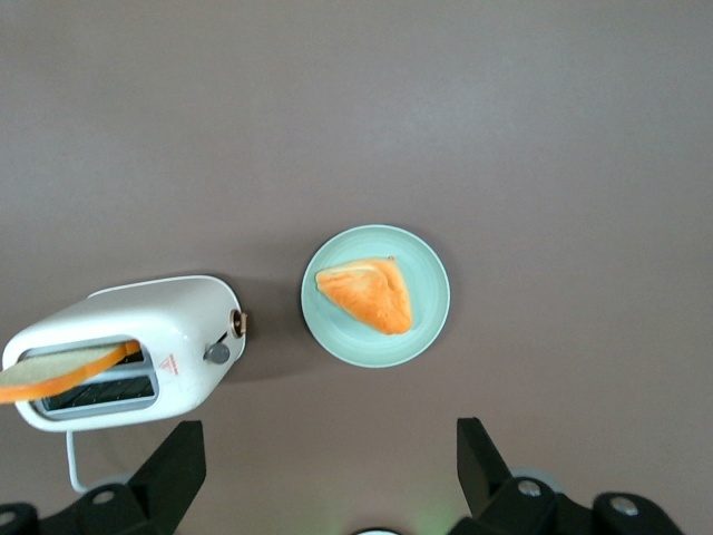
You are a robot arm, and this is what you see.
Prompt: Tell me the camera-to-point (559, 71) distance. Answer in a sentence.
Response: It's roughly 53.1cm from the lens.

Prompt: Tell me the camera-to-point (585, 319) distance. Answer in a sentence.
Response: It's roughly 60.1cm from the lens.

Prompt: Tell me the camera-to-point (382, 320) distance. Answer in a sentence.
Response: It's roughly 56.8cm from the lens.

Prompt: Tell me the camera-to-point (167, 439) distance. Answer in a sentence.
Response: It's roughly 12.3cm from the lens.

